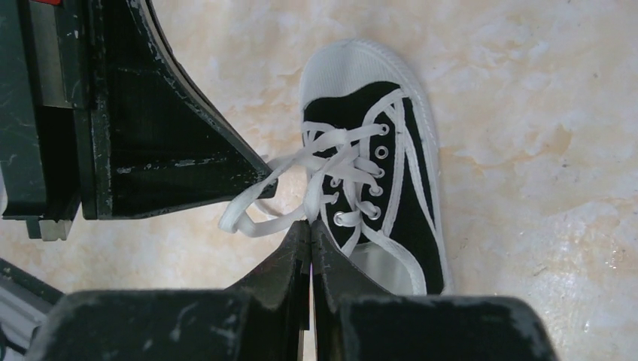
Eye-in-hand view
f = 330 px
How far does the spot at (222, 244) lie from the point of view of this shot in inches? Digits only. 12.8
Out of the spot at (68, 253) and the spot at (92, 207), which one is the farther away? spot at (68, 253)
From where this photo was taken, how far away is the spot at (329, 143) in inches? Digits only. 8.8
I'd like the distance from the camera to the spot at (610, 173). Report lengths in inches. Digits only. 8.1
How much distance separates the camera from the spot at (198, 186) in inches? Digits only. 6.1
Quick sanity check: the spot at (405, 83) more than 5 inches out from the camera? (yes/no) Yes
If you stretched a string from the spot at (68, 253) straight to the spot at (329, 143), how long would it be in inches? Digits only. 16.1
